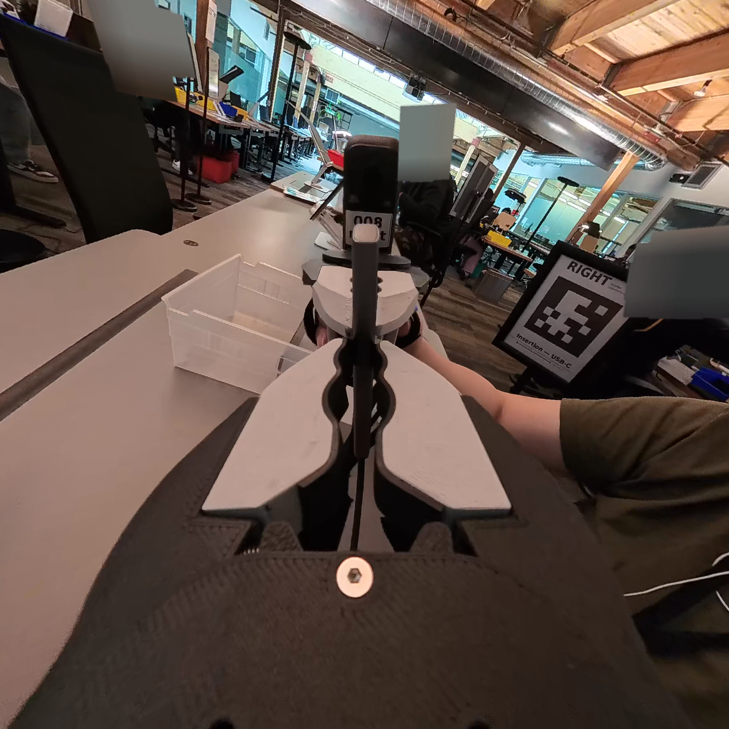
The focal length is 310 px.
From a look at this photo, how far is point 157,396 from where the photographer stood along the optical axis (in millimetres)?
359

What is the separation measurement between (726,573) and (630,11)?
529.7 centimetres

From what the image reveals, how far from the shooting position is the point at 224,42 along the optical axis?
16.136ft

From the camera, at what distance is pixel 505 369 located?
8.722ft

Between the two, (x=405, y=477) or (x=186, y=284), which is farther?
(x=186, y=284)

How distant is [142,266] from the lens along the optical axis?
0.566m

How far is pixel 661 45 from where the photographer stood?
12.695 feet

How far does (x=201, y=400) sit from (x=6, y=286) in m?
0.315

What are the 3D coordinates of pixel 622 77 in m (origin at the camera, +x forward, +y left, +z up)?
(4.486, -3.779, 4.207)

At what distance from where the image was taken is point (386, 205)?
0.245 metres

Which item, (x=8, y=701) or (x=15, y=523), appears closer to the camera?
(x=8, y=701)

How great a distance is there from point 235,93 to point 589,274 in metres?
6.529

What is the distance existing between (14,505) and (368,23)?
6.699 metres

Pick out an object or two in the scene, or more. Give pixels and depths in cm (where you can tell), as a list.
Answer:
- clear plastic bin (221, 315)
- grey table (79, 434): 29.3 cm
- slim dark grey hub (363, 284): 11.1 cm

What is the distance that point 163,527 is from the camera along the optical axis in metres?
0.061

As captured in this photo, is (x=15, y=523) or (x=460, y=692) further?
(x=15, y=523)

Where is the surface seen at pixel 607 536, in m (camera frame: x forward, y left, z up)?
(0.356, -0.282, -0.200)

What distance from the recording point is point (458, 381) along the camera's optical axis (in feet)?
1.317
